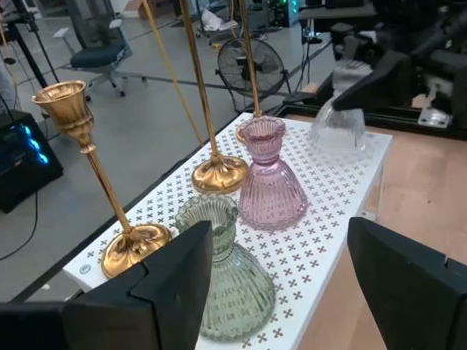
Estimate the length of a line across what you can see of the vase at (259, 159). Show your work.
Actual size ≈ 10.1 cm
Opposite edges: (248, 121), (280, 229)
Size in pixels = √((280 − 248)² + (229 − 121)²) = 113 px
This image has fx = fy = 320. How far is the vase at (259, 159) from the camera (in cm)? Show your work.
Depth = focal length × actual size / size in pixels = 320 × 10.1 / 113 = 28.6 cm
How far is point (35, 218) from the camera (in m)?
1.947
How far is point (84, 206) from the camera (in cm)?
197.9
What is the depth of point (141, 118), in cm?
286.2
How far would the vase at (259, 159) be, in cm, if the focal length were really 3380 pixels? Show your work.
Depth = focal length × actual size / size in pixels = 3380 × 10.1 / 113 = 302.1 cm
